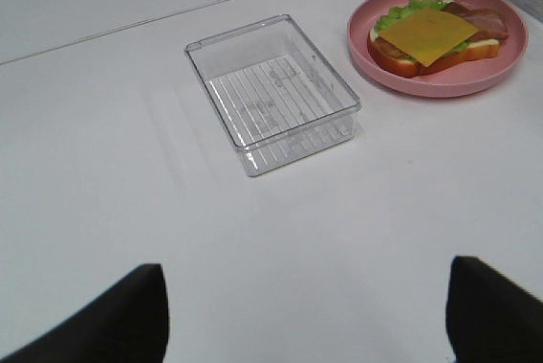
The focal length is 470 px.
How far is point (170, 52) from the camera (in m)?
0.626
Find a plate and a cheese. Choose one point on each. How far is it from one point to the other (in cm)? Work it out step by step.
Plate: pixel (466, 79), depth ≈ 54.3 cm
Cheese: pixel (427, 34), depth ≈ 55.7 cm
Offset across the image ≈ 6.8 cm
Depth offset = 55.7 - 54.3 = 1.4 cm
Total distance = √(offset across the image² + depth offset²) = √(6.8² + 1.4²) = 6.9 cm
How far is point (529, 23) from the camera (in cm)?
61.3
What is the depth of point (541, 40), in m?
0.588
